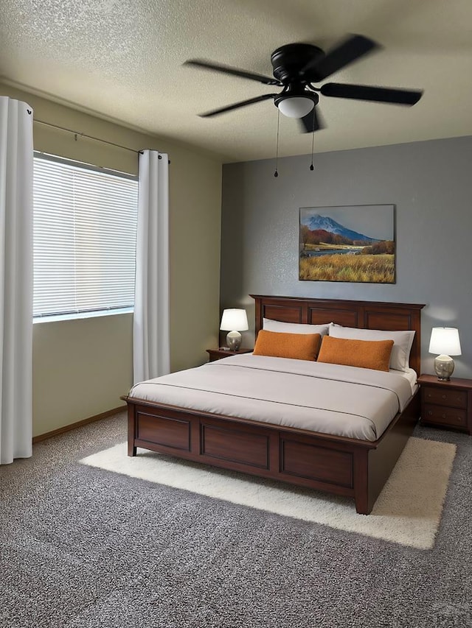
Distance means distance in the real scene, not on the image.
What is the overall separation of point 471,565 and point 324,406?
116cm

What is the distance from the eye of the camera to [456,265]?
15.6 feet

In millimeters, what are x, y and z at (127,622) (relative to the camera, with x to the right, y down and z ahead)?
(-427, 1213, 1941)

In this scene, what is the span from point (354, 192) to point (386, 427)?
287cm

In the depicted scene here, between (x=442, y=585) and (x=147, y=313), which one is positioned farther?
(x=147, y=313)

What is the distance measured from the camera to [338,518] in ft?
9.17

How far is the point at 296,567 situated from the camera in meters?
2.33

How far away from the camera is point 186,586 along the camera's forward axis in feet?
7.11

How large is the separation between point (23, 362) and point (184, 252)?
2.38 metres

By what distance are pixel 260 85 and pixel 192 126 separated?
120 cm

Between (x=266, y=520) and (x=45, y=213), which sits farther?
(x=45, y=213)

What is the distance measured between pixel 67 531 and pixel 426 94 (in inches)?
144

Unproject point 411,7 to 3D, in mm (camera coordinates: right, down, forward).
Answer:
(845, -1481, 2387)

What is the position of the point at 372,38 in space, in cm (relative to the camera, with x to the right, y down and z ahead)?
(75, -152, 272)

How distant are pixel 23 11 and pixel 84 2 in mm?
344

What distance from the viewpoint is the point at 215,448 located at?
3.35 meters

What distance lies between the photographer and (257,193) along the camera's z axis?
584 cm

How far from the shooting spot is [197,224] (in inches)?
223

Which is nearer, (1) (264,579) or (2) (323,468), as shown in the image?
(1) (264,579)

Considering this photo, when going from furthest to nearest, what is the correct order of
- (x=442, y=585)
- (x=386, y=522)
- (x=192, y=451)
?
(x=192, y=451) > (x=386, y=522) > (x=442, y=585)

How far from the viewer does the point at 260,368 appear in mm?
4332

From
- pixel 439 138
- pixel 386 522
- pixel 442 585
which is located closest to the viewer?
pixel 442 585

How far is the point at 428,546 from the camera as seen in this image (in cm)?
251
